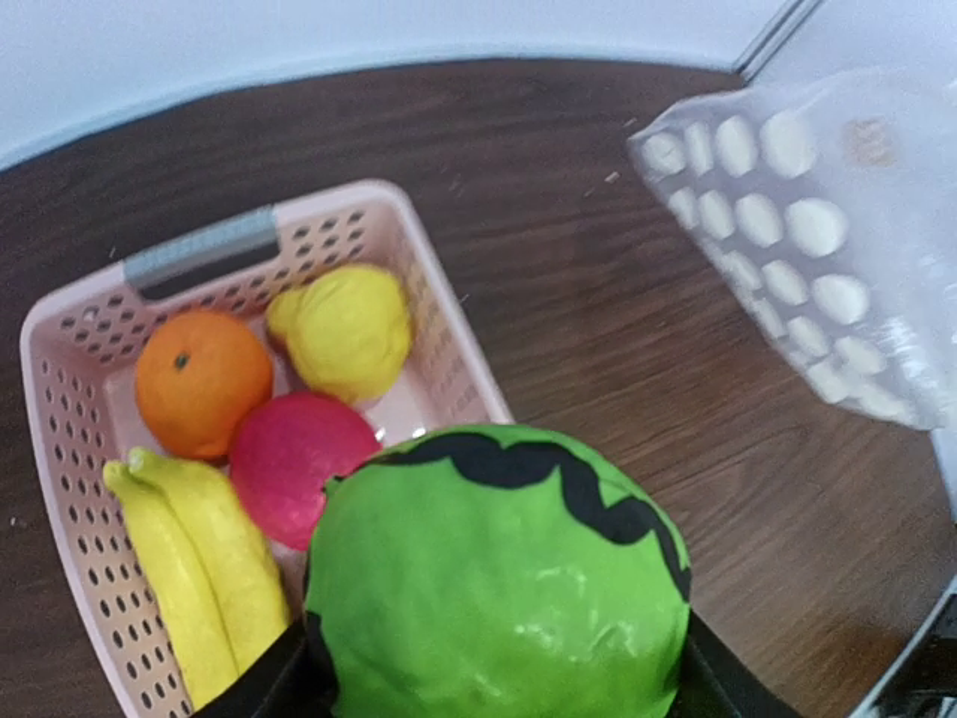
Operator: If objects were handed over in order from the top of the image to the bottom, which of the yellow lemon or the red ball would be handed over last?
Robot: the red ball
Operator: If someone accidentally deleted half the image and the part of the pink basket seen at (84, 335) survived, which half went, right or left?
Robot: right
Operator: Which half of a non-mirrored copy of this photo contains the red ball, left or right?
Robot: left
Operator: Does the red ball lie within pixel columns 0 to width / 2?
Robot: yes
